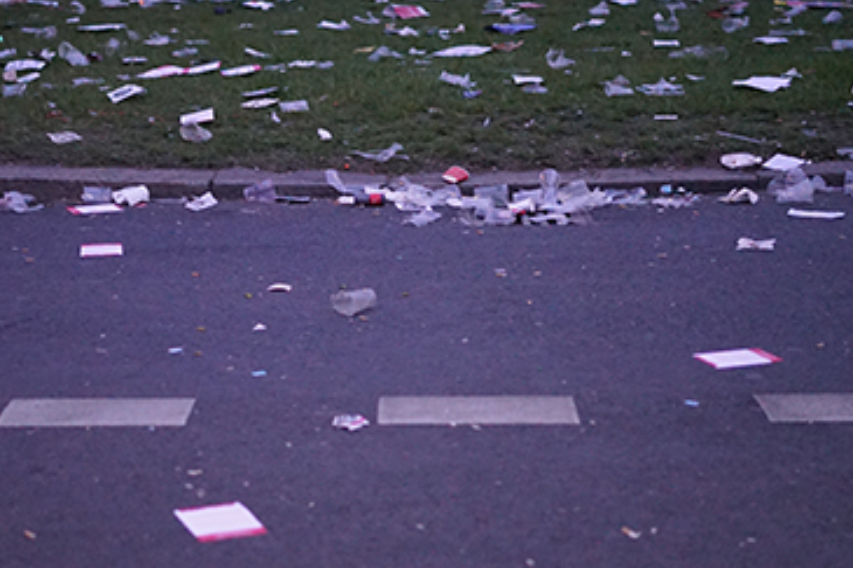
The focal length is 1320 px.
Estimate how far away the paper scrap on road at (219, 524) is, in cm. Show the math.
Edges: (174, 512), (265, 533)
Actual span ≈ 24.8 cm
Span in the image = √((265 − 174)² + (533 − 512)²) = 93 px
Distance = focal length × actual span ÷ span in the image = 1320 × 24.8 ÷ 93 = 352.0 cm
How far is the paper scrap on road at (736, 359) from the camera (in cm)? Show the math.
Edges: (700, 362), (774, 355)
Actual span ≈ 25.6 cm
Span in the image = √((774 − 700)² + (362 − 355)²) = 74 px
Distance = focal length × actual span ÷ span in the image = 1320 × 25.6 ÷ 74 = 456.6 cm
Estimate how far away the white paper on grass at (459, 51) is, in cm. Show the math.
Edges: (435, 52), (491, 51)
Actual span ≈ 38.6 cm
Span in the image = √((491 − 435)² + (52 − 51)²) = 56 px
Distance = focal length × actual span ÷ span in the image = 1320 × 38.6 ÷ 56 = 909.9 cm
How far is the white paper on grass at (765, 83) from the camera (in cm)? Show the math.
Edges: (731, 83), (791, 83)
Actual span ≈ 35.7 cm
Span in the image = 791 − 731 = 60 px
Distance = focal length × actual span ÷ span in the image = 1320 × 35.7 ÷ 60 = 785.4 cm
